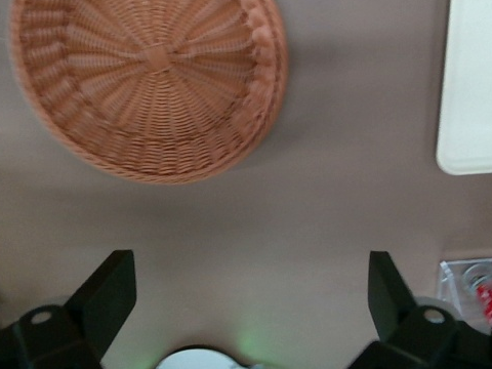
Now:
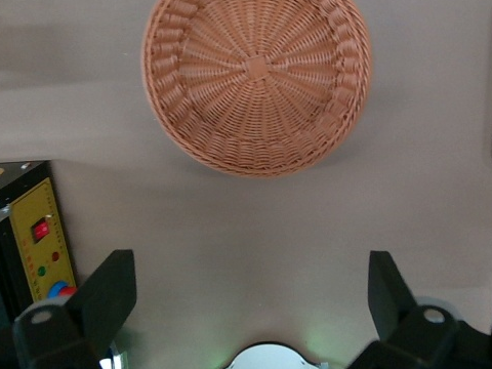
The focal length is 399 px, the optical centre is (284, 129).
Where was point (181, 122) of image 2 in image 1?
[72, 121]
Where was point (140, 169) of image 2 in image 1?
[38, 170]
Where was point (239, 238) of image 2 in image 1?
[157, 242]
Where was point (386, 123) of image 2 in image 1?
[315, 120]
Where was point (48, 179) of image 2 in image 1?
out of view
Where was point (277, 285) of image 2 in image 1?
[202, 290]
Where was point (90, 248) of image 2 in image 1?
out of view
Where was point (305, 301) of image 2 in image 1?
[234, 306]
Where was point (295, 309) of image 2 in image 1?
[224, 313]
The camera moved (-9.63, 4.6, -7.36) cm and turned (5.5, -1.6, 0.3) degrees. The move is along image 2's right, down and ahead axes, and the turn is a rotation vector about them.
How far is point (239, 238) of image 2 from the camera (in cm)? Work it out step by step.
In image 1: (157, 242)
Lens distortion: small
With the camera's turn undone = (157, 242) rotated by (-5.5, 1.6, -0.3) degrees = (166, 284)
Disparity in x = 166 - 239 = -73 px
Pixels from centre = 166 - 284 = -118 px
Depth = (focal length * move right - pixels from centre * move ahead) / disparity = (399 * (-9.63) - (-118) * (-7.36)) / (-73) = (-3842.37 - 868.48) / (-73) = -4710.85 / (-73) = 64.5 cm
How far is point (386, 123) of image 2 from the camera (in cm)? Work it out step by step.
In image 1: (315, 120)
Lens distortion: small
With the camera's turn undone = (315, 120) rotated by (-5.5, 1.6, -0.3) degrees = (326, 158)
Disparity in x = 326 - 386 = -60 px
Pixels from centre = 326 - 284 = 42 px
Depth = (focal length * move right - pixels from centre * move ahead) / disparity = (399 * (-9.63) - 42 * (-7.36)) / (-60) = (-3842.37 - (-309.12)) / (-60) = -3533.25 / (-60) = 58.9 cm
